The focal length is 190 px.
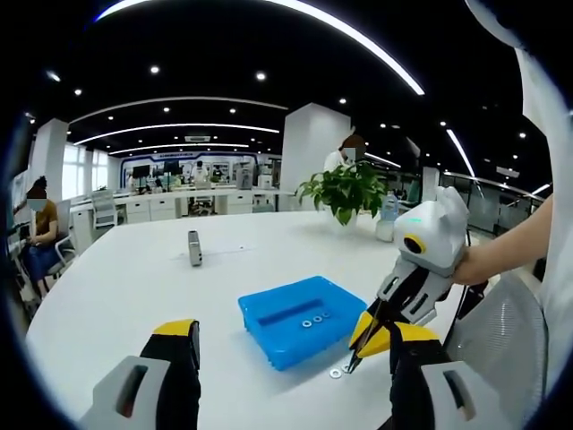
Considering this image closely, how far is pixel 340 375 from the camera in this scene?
0.617 feet

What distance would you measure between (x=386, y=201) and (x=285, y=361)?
0.733m

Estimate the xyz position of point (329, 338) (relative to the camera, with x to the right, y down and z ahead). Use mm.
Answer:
(44, 147, 230)

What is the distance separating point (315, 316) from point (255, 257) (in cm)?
28.9

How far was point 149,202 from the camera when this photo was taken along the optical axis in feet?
6.161

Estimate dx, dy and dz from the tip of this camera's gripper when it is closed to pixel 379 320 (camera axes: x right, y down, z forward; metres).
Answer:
(0.086, 0.038, 0.060)

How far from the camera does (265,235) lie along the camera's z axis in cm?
74.8

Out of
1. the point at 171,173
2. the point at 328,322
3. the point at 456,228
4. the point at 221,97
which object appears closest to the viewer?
the point at 456,228

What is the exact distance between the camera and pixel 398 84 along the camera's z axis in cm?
185.8

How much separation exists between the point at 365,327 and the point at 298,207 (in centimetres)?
297.8

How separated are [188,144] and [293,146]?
11.455 feet

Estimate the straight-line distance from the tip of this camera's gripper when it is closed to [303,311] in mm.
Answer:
218

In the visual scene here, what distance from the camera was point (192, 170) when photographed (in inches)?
184.06

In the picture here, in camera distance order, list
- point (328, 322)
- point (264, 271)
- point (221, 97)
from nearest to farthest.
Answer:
point (328, 322)
point (264, 271)
point (221, 97)

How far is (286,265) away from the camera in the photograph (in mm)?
503

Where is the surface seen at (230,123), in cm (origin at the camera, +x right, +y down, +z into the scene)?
(-166.9, -272.6, 395.3)

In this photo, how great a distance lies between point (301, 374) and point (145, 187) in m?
5.651

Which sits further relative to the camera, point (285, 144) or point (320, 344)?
point (285, 144)

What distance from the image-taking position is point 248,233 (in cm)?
76.2

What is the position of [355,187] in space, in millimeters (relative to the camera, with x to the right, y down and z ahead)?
(230, -173, 701)

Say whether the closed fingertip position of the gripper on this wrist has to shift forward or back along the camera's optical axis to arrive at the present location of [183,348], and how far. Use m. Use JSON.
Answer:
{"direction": "back", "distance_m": 0.052}

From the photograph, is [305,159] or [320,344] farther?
[305,159]

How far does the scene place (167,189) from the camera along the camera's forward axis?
13.415 feet

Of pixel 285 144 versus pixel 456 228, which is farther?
pixel 285 144

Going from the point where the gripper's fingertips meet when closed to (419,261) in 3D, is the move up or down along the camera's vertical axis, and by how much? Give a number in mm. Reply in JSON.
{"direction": "up", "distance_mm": 27}

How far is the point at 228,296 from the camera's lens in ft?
1.130

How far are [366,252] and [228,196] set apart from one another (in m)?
2.320
